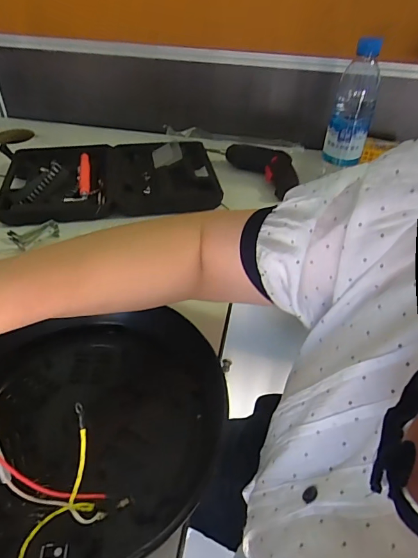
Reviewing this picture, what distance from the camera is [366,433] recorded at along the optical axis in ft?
0.79

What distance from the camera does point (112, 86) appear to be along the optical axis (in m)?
0.82

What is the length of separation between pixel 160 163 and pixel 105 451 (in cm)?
51.2

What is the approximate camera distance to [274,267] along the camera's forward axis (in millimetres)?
304

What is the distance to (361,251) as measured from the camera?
261 mm

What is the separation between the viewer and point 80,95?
846mm

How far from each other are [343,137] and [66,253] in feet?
1.65

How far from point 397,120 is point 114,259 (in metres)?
0.67

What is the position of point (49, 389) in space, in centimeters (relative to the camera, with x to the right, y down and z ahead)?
(-14.7, 10.2, 36.3)

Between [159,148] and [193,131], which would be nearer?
[159,148]

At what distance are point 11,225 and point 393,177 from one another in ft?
1.70

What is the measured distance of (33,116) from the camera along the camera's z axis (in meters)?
0.88

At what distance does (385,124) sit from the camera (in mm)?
739

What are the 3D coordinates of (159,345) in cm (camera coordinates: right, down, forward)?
(-5.2, 6.9, 41.0)

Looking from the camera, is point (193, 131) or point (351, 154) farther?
point (193, 131)

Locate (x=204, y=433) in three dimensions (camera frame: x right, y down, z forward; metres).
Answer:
(-0.004, 0.135, 0.343)

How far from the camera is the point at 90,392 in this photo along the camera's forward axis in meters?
0.36

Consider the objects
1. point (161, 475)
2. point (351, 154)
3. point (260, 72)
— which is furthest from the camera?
point (260, 72)

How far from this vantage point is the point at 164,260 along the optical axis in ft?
1.10

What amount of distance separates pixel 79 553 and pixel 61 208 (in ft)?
1.46

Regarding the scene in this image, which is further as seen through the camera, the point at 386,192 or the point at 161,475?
the point at 161,475

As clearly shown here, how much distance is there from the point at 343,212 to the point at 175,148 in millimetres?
494

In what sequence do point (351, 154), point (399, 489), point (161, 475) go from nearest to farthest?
point (399, 489), point (161, 475), point (351, 154)
